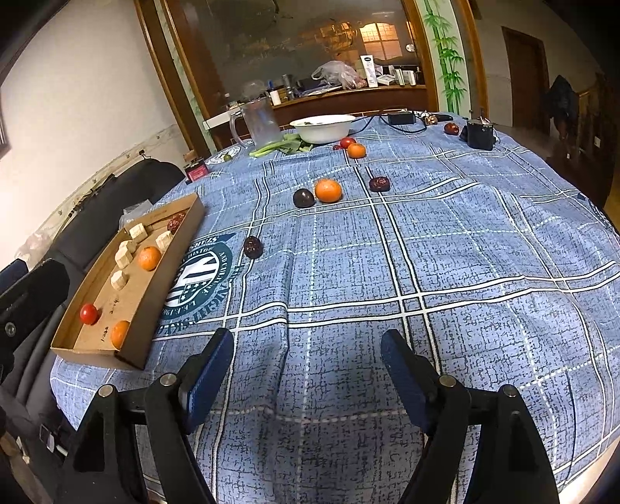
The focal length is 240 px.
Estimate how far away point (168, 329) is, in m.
0.206
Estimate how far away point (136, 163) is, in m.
1.094
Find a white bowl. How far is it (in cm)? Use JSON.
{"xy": [319, 128], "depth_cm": 43.9}
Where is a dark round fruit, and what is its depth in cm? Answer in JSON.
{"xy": [302, 198], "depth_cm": 29.1}
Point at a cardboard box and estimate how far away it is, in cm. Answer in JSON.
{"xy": [151, 284], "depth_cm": 21.6}
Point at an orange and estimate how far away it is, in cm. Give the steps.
Position in the image: (328, 191)
Edge pixels: (314, 190), (341, 190)
Size in pixels = 341 - 314 = 27 px
True size ≈ 3.3 cm
Depth = focal length * true size / size in pixels = 240 * 3.3 / 27 = 29.3 cm
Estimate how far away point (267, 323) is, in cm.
17.9
